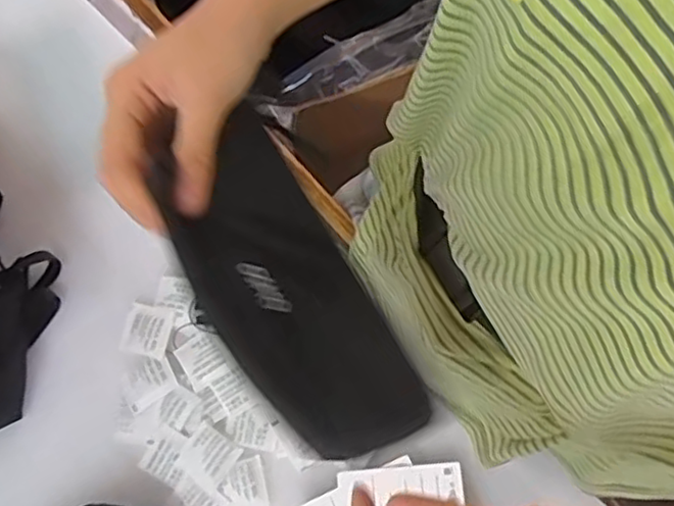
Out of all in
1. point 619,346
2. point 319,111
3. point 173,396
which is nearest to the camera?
point 619,346

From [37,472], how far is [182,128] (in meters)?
0.34

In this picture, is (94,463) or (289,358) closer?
(289,358)

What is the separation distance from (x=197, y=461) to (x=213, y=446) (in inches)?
0.65

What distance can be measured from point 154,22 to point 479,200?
1.434ft

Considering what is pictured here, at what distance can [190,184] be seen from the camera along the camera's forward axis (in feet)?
1.09

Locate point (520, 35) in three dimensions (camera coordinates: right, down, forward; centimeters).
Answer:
(6.6, -7.8, 24.3)

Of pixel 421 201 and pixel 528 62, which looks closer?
pixel 528 62

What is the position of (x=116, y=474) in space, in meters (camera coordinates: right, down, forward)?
(-0.170, 0.172, 0.527)

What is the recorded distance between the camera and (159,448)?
1.718ft

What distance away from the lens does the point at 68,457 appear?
531mm

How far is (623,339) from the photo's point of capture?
255 millimetres

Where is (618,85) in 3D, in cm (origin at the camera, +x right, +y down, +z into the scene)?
(9.0, -5.4, 21.7)

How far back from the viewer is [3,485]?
20.75 inches

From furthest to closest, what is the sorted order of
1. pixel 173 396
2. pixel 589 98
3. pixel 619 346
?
1. pixel 173 396
2. pixel 619 346
3. pixel 589 98

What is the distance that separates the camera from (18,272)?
0.55 m

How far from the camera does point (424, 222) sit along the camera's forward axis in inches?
16.37

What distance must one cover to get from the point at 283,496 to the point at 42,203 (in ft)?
1.05

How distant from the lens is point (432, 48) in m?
0.30

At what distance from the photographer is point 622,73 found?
0.703ft

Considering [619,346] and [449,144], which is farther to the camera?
[449,144]

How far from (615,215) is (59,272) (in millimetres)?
467

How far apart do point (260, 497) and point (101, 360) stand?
0.17 m
